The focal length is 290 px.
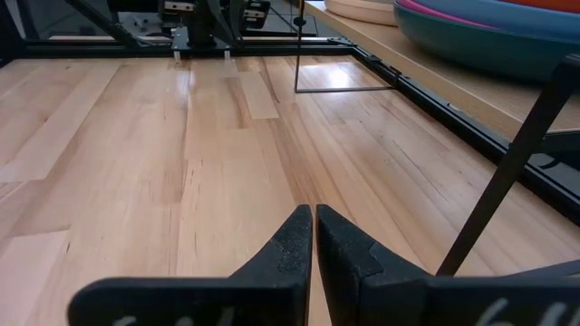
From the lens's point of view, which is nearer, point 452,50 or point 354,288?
point 354,288

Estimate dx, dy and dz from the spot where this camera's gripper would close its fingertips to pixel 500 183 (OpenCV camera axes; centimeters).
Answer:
(10.2, -0.9, 4.5)

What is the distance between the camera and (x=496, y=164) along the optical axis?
1.265ft

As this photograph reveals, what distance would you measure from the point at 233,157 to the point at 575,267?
1.144 feet

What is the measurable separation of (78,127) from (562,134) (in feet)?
1.56

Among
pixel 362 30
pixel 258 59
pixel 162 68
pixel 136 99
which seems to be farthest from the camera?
pixel 258 59

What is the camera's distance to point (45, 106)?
42.3 centimetres

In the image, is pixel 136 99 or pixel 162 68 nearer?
pixel 136 99

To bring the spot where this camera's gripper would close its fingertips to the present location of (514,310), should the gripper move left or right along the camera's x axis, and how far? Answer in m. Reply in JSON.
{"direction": "right", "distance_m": 0.018}

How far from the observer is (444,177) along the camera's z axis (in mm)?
360

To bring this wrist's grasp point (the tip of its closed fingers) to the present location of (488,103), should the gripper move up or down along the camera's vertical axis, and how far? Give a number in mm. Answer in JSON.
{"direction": "up", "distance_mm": 51}

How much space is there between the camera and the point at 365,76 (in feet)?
2.09

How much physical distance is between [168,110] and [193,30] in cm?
27.4

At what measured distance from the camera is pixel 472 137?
423mm

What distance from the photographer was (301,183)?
32.7cm

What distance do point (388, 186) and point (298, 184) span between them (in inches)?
4.05

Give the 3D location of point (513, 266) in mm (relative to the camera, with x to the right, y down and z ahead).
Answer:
(200, 90, 258)

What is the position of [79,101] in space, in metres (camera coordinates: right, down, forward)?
(-0.316, -0.096, 0.442)

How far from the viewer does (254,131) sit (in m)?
0.41

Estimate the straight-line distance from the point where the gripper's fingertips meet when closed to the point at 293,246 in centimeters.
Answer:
3.8

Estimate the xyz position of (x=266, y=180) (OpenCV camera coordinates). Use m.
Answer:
(-0.023, 0.017, 0.325)

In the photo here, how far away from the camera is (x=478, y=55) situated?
172mm

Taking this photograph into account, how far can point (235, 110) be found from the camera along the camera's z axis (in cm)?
45.6

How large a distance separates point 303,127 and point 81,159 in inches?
10.97

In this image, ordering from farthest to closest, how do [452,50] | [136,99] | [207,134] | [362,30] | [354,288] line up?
[136,99] > [207,134] > [362,30] > [452,50] > [354,288]

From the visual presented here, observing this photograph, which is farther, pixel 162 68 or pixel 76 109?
pixel 162 68

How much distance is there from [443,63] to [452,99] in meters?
0.04
